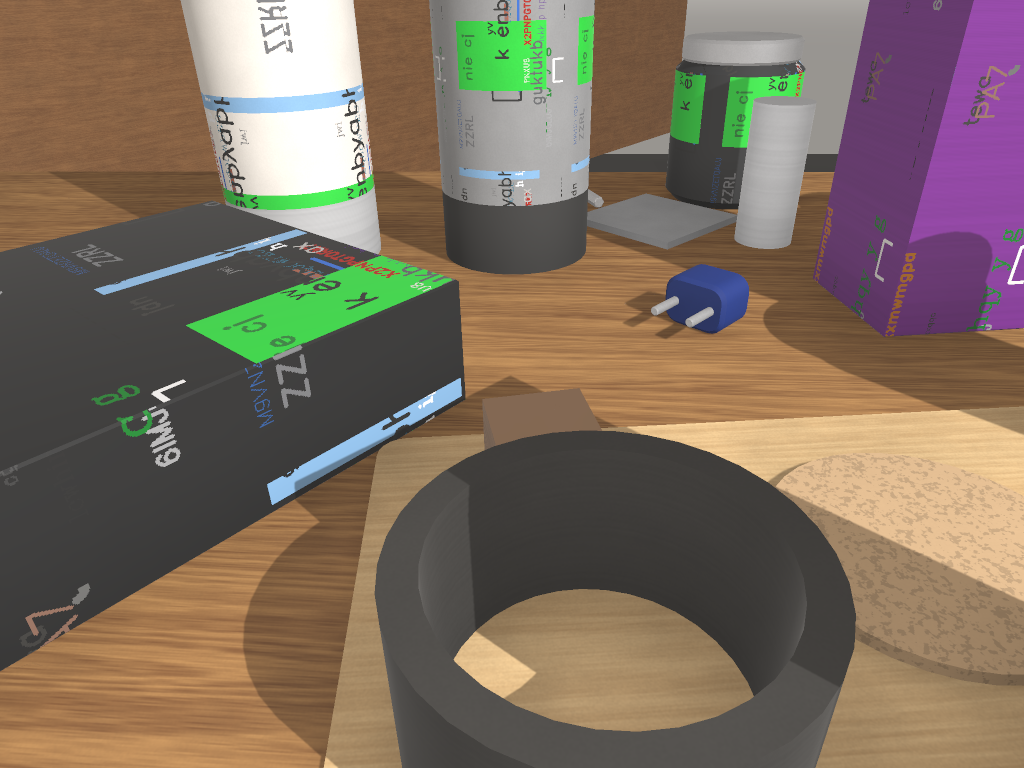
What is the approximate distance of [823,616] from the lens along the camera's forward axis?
0.430 feet

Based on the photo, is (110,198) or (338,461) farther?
(110,198)

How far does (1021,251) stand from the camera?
1.051 feet

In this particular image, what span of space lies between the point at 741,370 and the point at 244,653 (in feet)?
0.735

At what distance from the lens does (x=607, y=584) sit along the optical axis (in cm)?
20.0

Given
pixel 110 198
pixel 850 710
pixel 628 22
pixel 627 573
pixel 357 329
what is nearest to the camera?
pixel 850 710

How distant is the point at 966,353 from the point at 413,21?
3.196m

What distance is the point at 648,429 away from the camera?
271mm

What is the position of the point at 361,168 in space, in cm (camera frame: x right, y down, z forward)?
(-8.7, -12.4, 41.4)

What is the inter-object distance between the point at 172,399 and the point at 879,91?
0.323 meters

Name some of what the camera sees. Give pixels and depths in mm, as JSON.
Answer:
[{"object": "jar", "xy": [724, 108], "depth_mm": 479}, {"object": "cylinder", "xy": [773, 170], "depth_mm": 421}]

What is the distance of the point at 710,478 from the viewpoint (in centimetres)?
16.8

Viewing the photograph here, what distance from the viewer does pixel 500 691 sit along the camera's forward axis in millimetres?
174

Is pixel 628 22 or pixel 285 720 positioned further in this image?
pixel 628 22

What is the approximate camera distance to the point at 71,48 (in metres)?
2.147

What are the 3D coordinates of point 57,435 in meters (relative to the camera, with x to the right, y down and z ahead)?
(-0.115, 0.013, 0.181)

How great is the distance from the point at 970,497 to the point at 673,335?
14.7cm

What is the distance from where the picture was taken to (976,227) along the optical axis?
31.3 centimetres
